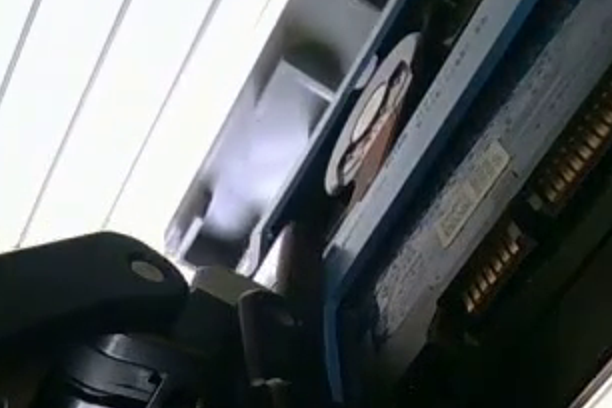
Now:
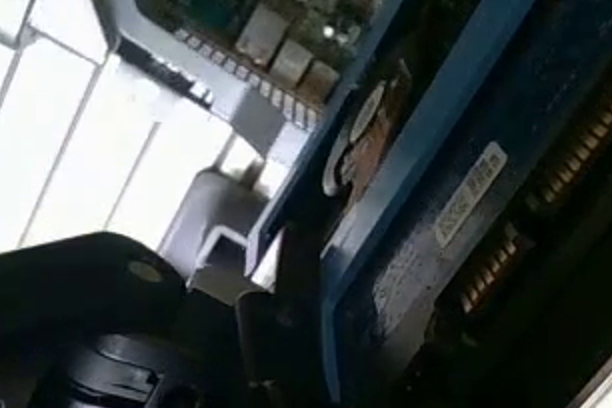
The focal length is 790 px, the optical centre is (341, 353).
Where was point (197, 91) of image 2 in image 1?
out of view
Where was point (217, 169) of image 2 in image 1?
out of view
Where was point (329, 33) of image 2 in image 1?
out of view
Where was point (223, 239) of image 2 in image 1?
out of view
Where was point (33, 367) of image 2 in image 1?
on the gripper
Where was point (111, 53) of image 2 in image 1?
out of view
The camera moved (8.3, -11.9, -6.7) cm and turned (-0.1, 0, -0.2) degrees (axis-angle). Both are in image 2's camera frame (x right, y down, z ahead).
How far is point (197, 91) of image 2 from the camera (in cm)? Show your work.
In image 1: out of view, so can't triangulate
Estimated depth ~ 28.7 cm
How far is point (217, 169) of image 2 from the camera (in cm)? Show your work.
In image 1: out of view, so can't triangulate
Estimated depth ~ 45.2 cm
